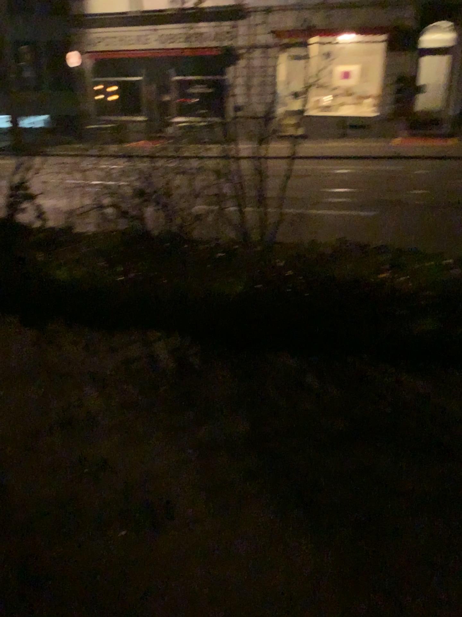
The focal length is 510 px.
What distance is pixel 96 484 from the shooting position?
2.18 metres

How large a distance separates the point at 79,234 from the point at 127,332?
1.24 meters

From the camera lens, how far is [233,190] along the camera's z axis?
13.2ft

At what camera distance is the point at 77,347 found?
3.50 metres

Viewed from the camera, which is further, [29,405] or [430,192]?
[430,192]

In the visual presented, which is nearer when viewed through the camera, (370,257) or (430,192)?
(430,192)

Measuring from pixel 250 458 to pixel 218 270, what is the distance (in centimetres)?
207

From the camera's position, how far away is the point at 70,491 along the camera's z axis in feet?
7.05

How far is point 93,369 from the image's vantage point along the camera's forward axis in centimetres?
319

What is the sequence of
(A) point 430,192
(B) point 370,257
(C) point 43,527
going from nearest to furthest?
1. (C) point 43,527
2. (A) point 430,192
3. (B) point 370,257

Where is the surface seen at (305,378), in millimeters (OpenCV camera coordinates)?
(443, 449, 2984)

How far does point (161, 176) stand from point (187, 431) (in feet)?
7.46

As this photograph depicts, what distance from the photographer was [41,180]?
417cm

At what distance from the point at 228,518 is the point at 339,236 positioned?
277 cm

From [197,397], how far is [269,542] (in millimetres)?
1079

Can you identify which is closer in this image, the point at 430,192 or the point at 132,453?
the point at 132,453

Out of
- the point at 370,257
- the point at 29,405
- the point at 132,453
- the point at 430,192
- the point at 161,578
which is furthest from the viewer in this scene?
the point at 370,257

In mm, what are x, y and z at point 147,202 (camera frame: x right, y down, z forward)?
(-664, -791, 4062)

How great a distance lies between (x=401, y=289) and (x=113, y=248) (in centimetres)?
248

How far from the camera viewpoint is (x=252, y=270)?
164 inches

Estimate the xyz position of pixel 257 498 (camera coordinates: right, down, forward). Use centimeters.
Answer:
(11, 80, 207)

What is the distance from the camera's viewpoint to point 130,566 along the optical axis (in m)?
1.77

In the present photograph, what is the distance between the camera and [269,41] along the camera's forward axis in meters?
3.65
